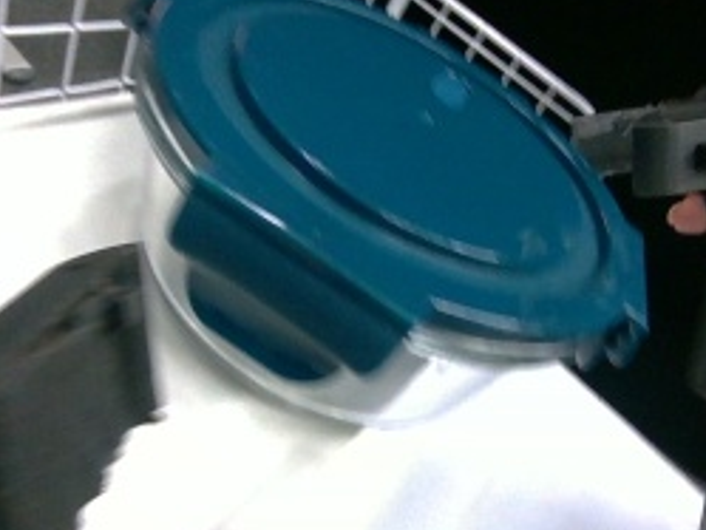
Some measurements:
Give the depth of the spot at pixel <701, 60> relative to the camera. Estimated at 39 in.
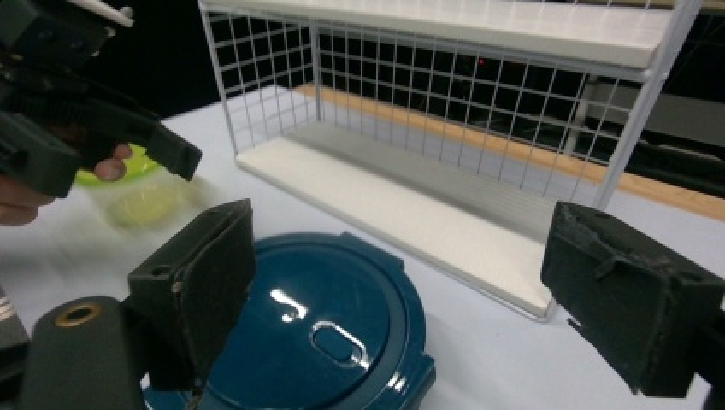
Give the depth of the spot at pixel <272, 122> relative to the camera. Estimated at 24 in.
